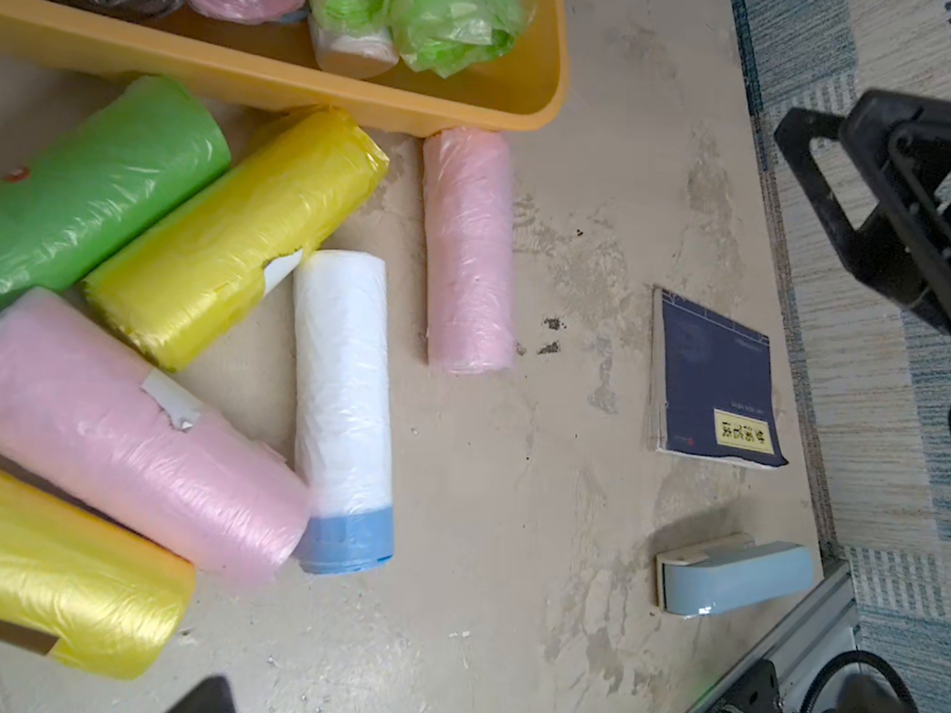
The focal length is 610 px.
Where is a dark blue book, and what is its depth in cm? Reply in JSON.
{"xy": [710, 355], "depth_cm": 55.1}
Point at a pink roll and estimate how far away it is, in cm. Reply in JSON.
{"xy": [53, 393], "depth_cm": 20.9}
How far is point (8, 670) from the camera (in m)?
0.230
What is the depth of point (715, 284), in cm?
58.7
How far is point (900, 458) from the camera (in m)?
0.659
